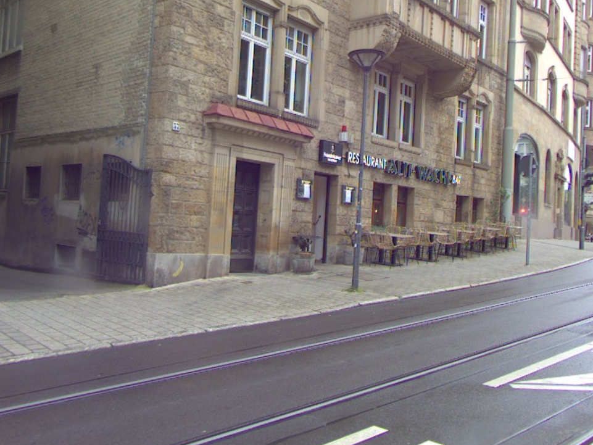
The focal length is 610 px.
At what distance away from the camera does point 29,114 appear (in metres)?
14.4

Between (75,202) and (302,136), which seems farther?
(302,136)

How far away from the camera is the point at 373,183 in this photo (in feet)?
56.7

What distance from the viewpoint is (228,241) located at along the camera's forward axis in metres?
12.9

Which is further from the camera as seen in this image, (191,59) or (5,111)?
(5,111)

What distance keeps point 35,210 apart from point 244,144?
5380 millimetres

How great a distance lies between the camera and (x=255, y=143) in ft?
40.8

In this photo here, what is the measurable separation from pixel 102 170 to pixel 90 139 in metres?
0.90

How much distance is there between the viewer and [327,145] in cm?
1436

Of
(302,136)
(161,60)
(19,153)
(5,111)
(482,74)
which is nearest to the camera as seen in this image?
(161,60)

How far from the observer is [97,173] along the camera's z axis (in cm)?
1185

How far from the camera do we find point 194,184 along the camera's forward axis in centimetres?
1125

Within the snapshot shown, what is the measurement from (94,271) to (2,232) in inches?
192

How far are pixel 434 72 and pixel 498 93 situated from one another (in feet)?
18.3

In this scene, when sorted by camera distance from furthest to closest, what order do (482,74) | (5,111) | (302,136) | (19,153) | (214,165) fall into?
(482,74) → (5,111) → (19,153) → (302,136) → (214,165)

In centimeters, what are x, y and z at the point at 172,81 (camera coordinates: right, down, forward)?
(-224, -244, 1071)

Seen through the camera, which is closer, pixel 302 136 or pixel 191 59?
pixel 191 59

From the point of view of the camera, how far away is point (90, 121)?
1230cm

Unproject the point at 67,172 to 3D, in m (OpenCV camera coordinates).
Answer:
(-5.12, -1.07, 13.21)

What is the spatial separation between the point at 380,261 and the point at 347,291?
4768 mm

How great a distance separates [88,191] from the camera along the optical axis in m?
12.1

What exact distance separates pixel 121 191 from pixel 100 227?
884mm

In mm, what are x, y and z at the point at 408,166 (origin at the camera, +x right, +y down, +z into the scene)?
(3195, -1538, 17694)
